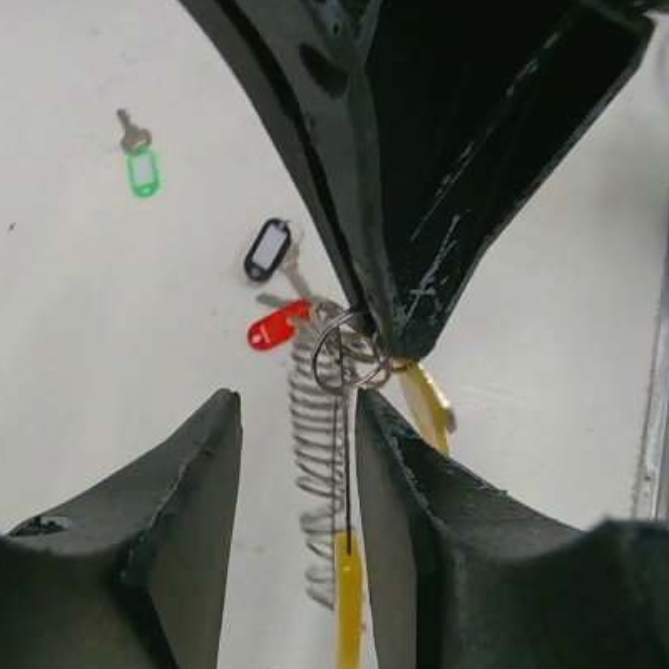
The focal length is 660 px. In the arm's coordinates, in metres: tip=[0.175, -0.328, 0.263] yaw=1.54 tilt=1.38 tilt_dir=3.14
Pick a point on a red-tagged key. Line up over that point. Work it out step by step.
Red-tagged key: at (280, 325)
Going straight down, the gripper lands at: (376, 564)
Gap right in the picture: about -0.056 m
Gap up in the picture: about 0.149 m
Picture right, in the arm's axes = (cos(yaw), sin(yaw)) = (cos(1.54), sin(1.54)) = (0.031, 1.000)
Picture up, in the arm's axes = (-sin(yaw), cos(yaw)) = (-1.000, 0.031)
Move = gap right * picture right + gap up * picture up = -0.056 * (0.031, 1.000) + 0.149 * (-1.000, 0.031) = (-0.151, -0.051) m
Target = tip + move = (0.175, -0.328) + (-0.151, -0.051) = (0.024, -0.379) m
Distance to move = sqrt((-0.151)^2 + (-0.051)^2) = 0.159 m
Already lined up (within 0.02 m)? 0.159 >= 0.02, so no
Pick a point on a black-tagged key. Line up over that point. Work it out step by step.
Black-tagged key: at (266, 248)
Going straight down, the gripper lands at: (376, 564)
Gap right in the picture: about -0.063 m
Gap up in the picture: about 0.203 m
Picture right, in the arm's axes = (cos(yaw), sin(yaw)) = (cos(1.54), sin(1.54)) = (0.031, 1.000)
Picture up, in the arm's axes = (-sin(yaw), cos(yaw)) = (-1.000, 0.031)
Move = gap right * picture right + gap up * picture up = -0.063 * (0.031, 1.000) + 0.203 * (-1.000, 0.031) = (-0.205, -0.057) m
Target = tip + move = (0.175, -0.328) + (-0.205, -0.057) = (-0.030, -0.385) m
Distance to move = sqrt((-0.205)^2 + (-0.057)^2) = 0.213 m
Already lined up (within 0.02 m)? 0.213 >= 0.02, so no
